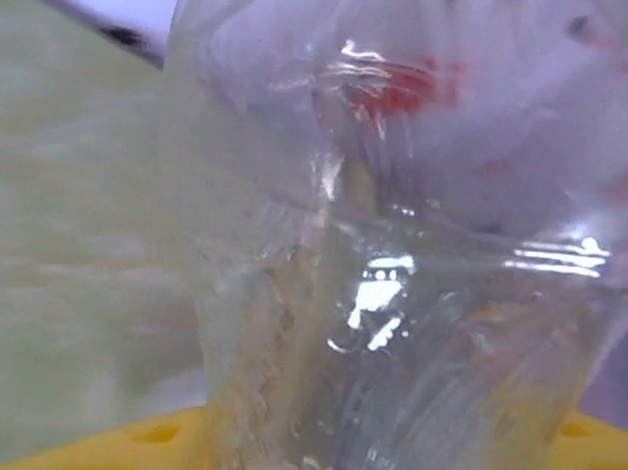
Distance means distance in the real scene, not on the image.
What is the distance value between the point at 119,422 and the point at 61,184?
158 millimetres

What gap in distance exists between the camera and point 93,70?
0.44m

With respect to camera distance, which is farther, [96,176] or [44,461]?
[96,176]

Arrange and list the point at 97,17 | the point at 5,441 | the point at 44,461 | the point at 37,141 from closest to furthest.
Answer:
the point at 44,461 → the point at 5,441 → the point at 37,141 → the point at 97,17

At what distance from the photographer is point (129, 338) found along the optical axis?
0.40 metres

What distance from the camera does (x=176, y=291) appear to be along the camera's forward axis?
0.44 m

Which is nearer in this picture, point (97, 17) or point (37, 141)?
point (37, 141)

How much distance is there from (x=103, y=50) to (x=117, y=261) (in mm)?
164

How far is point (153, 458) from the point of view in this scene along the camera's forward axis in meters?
0.07

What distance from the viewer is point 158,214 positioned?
445 mm

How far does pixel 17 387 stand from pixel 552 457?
1.134 feet

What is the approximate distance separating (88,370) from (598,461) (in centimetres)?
35.9

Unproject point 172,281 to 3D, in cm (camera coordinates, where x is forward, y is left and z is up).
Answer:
(43.7, 10.2, -3.3)

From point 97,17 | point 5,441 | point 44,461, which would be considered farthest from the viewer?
point 97,17

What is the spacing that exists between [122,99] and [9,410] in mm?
228

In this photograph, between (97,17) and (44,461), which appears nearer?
(44,461)

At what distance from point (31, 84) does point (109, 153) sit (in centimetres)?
6.8

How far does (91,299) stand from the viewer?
1.290 feet

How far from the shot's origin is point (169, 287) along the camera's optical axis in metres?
0.43

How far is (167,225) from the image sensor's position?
17.66 inches

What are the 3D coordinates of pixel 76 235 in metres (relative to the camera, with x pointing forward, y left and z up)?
(0.398, 0.155, 0.000)

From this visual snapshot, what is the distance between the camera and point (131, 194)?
435 mm

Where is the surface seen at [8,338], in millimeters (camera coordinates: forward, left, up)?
(353, 175, -59)
